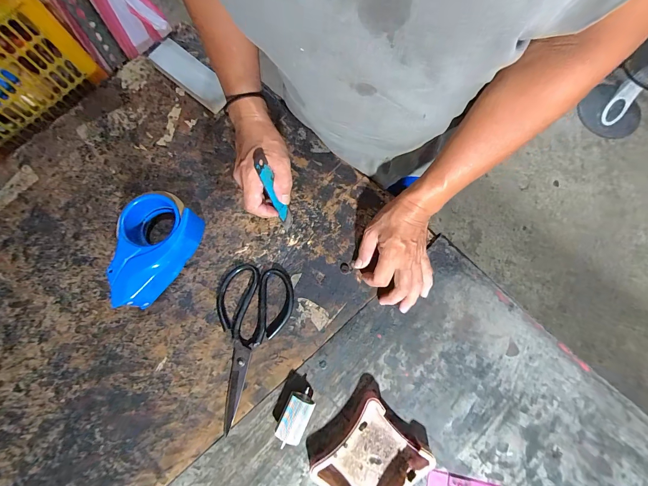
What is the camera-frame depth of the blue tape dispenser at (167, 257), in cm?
43.3
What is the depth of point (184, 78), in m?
0.505
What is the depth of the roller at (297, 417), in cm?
39.2
